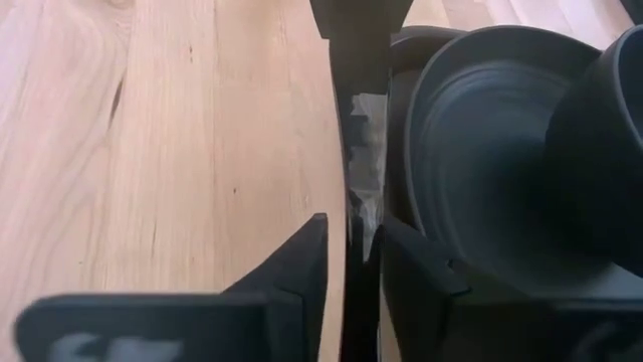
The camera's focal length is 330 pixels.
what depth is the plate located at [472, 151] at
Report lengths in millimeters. The plate located at [472, 151] is at a depth of 206 millimeters.
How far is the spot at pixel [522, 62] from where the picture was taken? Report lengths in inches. The depth of the spot at pixel [522, 62] is 9.2 inches.
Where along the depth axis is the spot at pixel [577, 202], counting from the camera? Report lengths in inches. The z-distance from the camera to the spot at pixel [577, 202] is 6.5 inches.
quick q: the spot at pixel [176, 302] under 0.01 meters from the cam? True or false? false
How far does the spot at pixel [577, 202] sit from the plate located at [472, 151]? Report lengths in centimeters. From the plate located at [472, 151] to the spot at pixel [577, 202] it is 6.2 centimeters.
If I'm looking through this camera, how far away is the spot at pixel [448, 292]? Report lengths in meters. The spot at pixel [448, 292] is at a depth of 0.061 meters.
